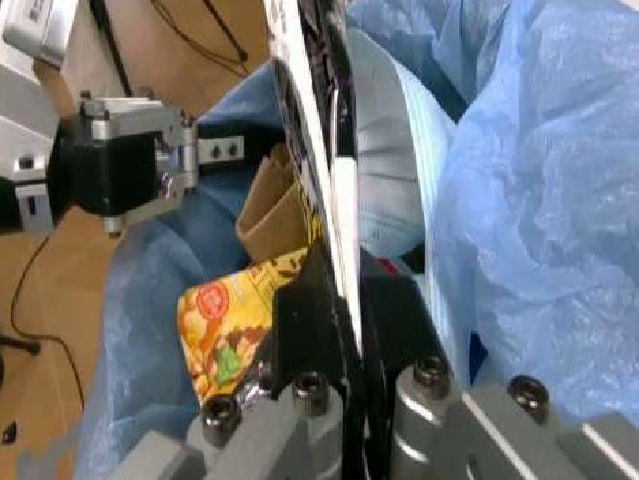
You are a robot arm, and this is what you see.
Which is closest to the camera between the flat black-and-white wrapper at (312, 85) and the point at (23, 17)?
Answer:
The flat black-and-white wrapper at (312, 85).
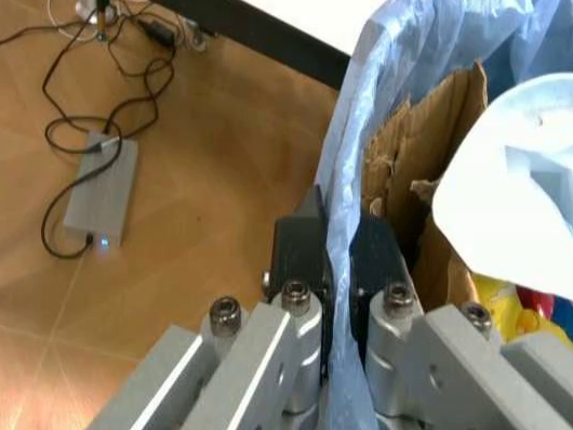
Which is closest to the camera between the point at (92, 373) and the point at (304, 141)?
Answer:
The point at (92, 373).
